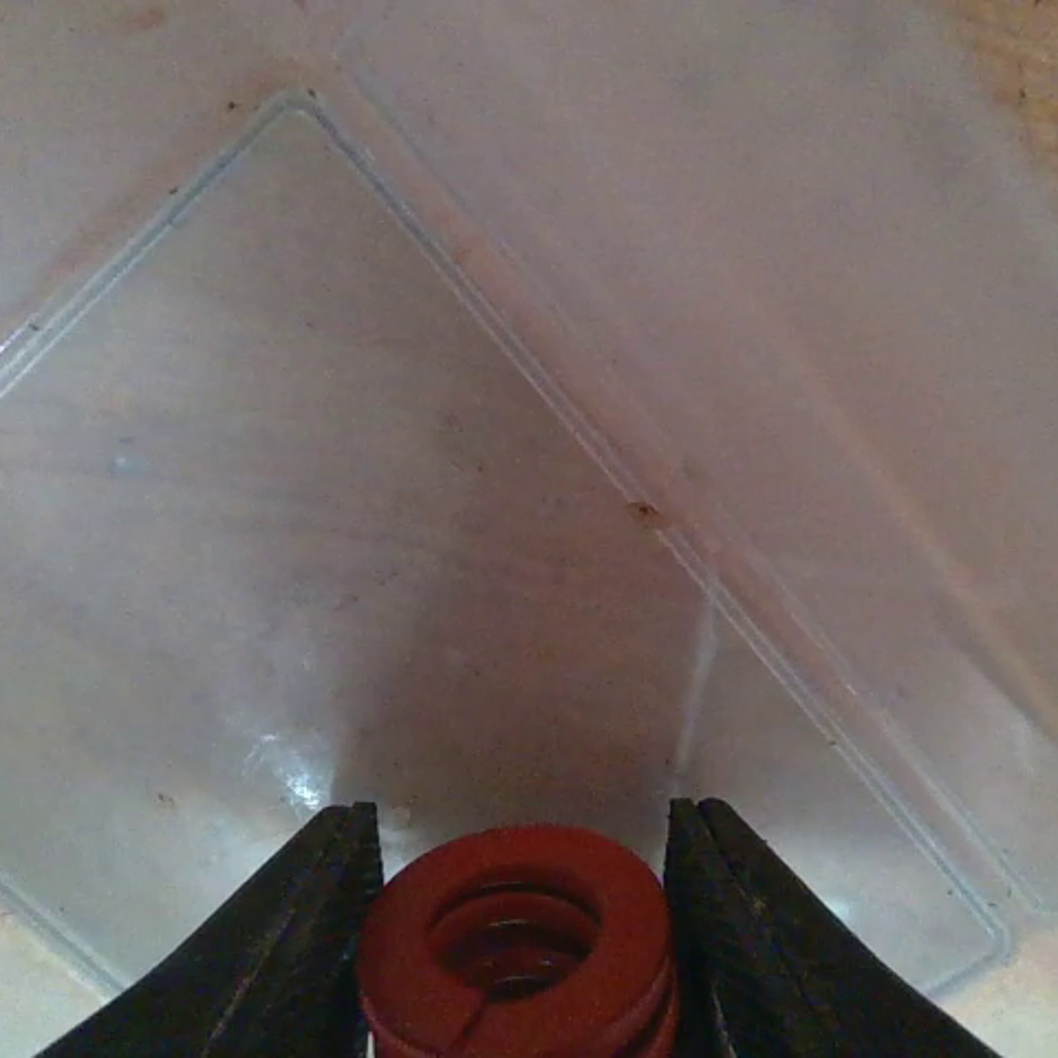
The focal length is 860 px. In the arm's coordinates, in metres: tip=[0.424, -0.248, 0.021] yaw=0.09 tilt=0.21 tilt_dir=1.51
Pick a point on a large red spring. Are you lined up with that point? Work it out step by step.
Large red spring: at (514, 942)
Going straight down, the gripper lands at: (519, 841)
Offset right in the image ≈ 0.000 m
Offset up in the image ≈ -0.004 m
Image right, in the arm's axes = (cos(yaw), sin(yaw)) = (cos(0.09), sin(0.09)) = (0.996, 0.090)
Image up, in the arm's axes = (-sin(yaw), cos(yaw)) = (-0.090, 0.996)
Move = offset right * image right + offset up * image up = 0.000 * (0.996, 0.090) + (-0.004) * (-0.090, 0.996) = (0.000, -0.004) m
Target = tip + move = (0.424, -0.248) + (0.000, -0.004) = (0.424, -0.252) m
Length of the move = sqrt(0.000^2 + (-0.004)^2) = 0.004 m
Lined up (within 0.02 m)? 0.004 < 0.02, so yes
